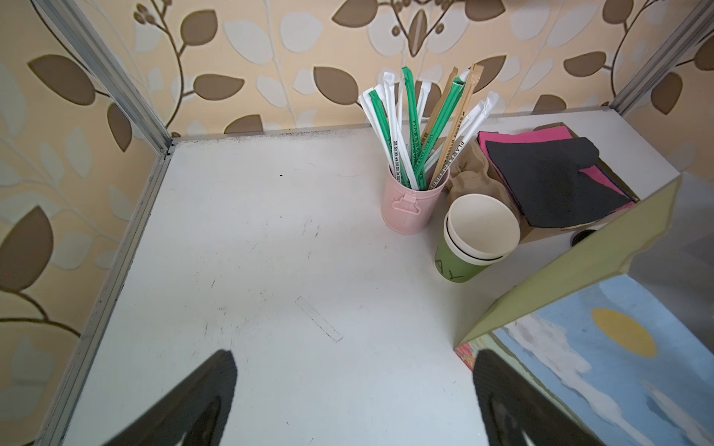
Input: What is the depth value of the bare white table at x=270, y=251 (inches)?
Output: 17.1
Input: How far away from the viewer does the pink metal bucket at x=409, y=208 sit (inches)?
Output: 15.5
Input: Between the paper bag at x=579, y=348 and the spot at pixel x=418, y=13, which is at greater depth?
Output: spot at pixel x=418, y=13
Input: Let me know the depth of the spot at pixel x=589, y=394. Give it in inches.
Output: 7.5
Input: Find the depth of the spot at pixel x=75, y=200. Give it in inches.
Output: 16.2
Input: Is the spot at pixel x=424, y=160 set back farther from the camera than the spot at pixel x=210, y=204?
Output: No
